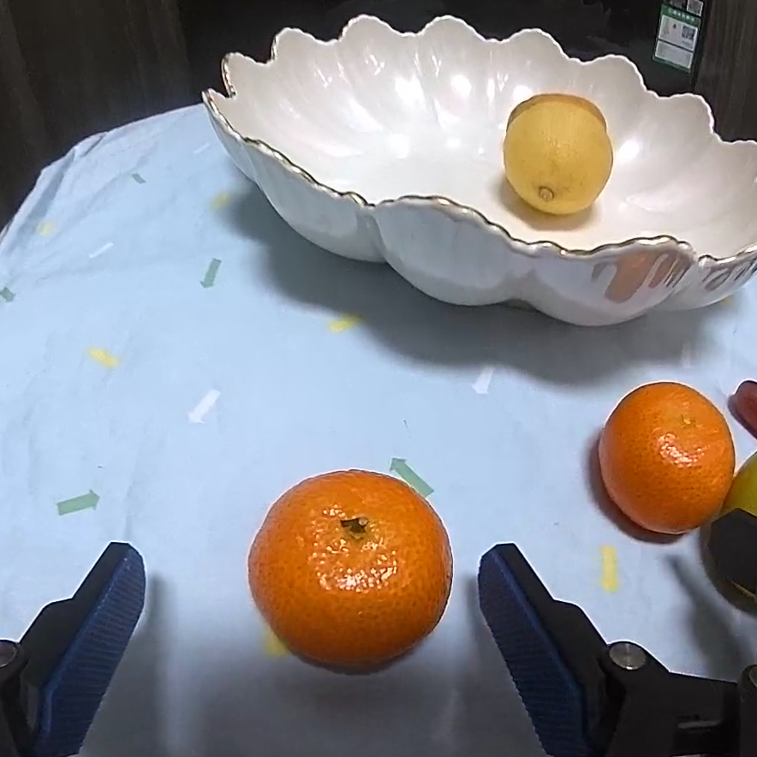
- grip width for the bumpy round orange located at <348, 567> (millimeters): 45
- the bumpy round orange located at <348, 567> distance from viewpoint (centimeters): 10.3
